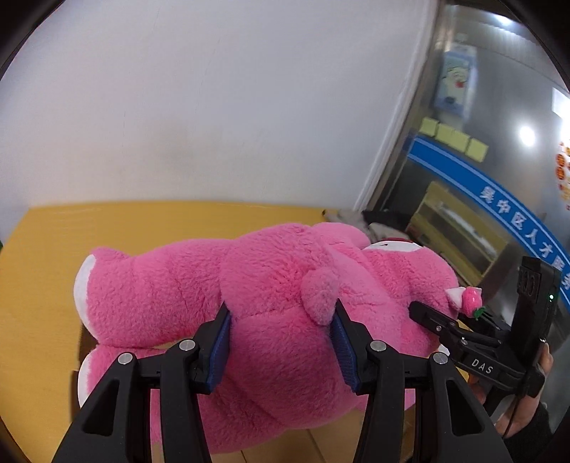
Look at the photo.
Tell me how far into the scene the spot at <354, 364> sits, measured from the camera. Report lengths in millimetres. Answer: Approximately 71 mm
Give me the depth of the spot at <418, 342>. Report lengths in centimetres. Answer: Approximately 13.3 cm
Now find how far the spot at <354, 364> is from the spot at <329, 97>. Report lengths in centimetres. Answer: Approximately 74.2 cm
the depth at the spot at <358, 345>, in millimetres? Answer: Approximately 78 mm
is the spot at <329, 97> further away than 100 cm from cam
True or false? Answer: False
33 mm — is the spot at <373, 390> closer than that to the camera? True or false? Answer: False
